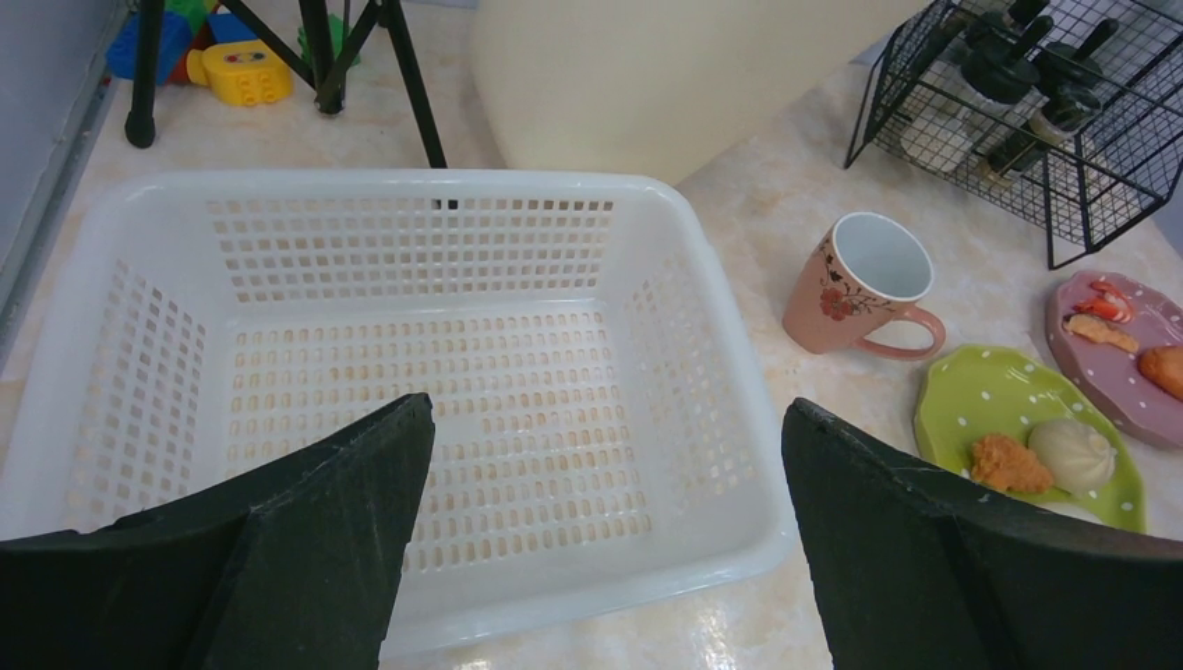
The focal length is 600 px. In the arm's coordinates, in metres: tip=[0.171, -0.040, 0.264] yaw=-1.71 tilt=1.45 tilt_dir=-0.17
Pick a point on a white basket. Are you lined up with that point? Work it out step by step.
White basket: at (276, 299)
Spot straight below the gripper: (510, 594)
Gap right in the picture ≈ -0.173 m
Gap up in the picture ≈ 0.175 m
Picture right, in the arm's axes = (cos(yaw), sin(yaw)) = (cos(-1.71), sin(-1.71)) = (-0.139, -0.990)
Picture up, in the arm's axes = (-sin(yaw), cos(yaw)) = (0.990, -0.139)
Move = gap right · picture right + gap up · picture up = -0.173 · (-0.139, -0.990) + 0.175 · (0.990, -0.139) = (0.197, 0.147) m
New position = tip + move = (0.171, -0.040) + (0.197, 0.147) = (0.368, 0.107) m
Length of the move = √(0.197² + 0.147²) = 0.246 m
Lined up (within 0.02 m)? 0.246 ≥ 0.02, so no
